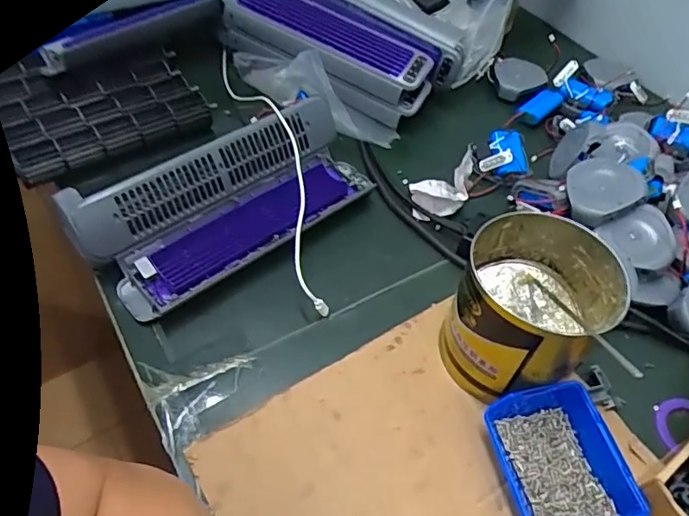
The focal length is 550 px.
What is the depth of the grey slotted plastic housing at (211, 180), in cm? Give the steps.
Endpoints: (65, 232), (336, 132)
Actual size ≈ 31.0 cm
Size in the image = √((336 - 65)² + (232 - 132)²) = 289 px
Distance from the camera = focal length · actual size / size in the image = 550 · 31.0 / 289 = 59.0 cm
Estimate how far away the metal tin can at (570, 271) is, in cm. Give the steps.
Endpoints: (450, 307), (629, 305)
Actual size ≈ 15.3 cm
Size in the image = √((629 - 450)² + (307 - 305)²) = 179 px
Distance from the camera = focal length · actual size / size in the image = 550 · 15.3 / 179 = 47.0 cm
